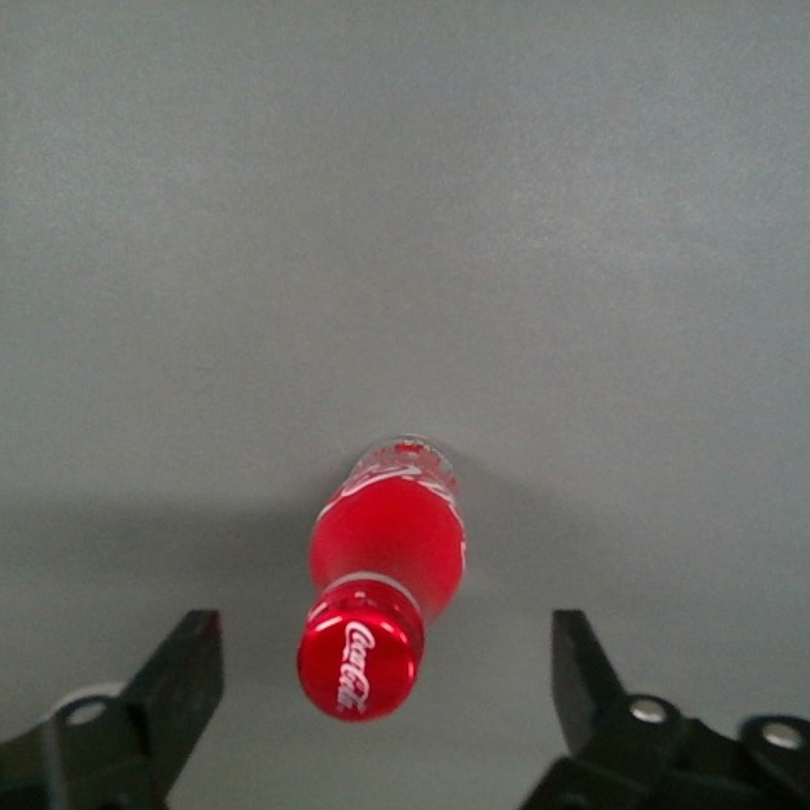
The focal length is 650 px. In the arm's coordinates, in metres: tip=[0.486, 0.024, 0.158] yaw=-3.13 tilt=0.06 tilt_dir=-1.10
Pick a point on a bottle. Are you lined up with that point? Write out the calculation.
Bottle: pixel (387, 539)
Spot straight below the gripper: (378, 629)
Gap right in the picture ≈ 0.000 m
Gap up in the picture ≈ 0.015 m
Picture right, in the arm's axes = (cos(yaw), sin(yaw)) = (cos(-3.13), sin(-3.13)) = (-1.000, -0.012)
Picture up, in the arm's axes = (-sin(yaw), cos(yaw)) = (0.012, -1.000)
Move = gap right · picture right + gap up · picture up = 0.000 · (-1.000, -0.012) + 0.015 · (0.012, -1.000) = (0.000, -0.015) m
Target = tip + move = (0.486, 0.024) + (0.000, -0.015) = (0.486, 0.009) m
Length of the move = √(0.000² + (-0.015)²) = 0.015 m
Lined up (within 0.02 m)? 0.015 < 0.02, so yes
